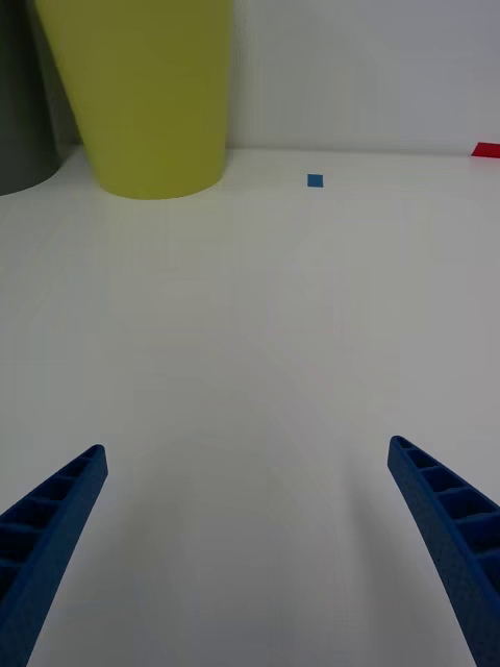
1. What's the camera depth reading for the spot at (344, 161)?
54.7cm
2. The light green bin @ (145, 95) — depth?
37.8cm
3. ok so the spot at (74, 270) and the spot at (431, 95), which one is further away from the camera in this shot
the spot at (431, 95)
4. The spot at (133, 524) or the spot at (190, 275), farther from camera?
the spot at (190, 275)
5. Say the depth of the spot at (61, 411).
24.2cm
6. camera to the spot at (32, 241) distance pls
38.6cm
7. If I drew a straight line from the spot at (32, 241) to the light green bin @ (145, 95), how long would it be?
17.3cm
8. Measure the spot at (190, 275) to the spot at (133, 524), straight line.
20.7cm
